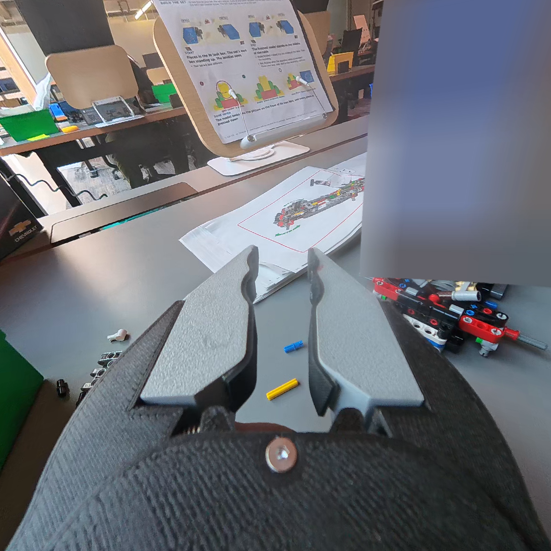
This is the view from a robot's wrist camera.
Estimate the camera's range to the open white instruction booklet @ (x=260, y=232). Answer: 34.6 cm.
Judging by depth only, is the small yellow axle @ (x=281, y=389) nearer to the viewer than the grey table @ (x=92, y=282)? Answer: Yes.
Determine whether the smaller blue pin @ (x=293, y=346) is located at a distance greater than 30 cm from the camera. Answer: No.
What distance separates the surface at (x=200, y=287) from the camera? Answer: 10.2 cm.
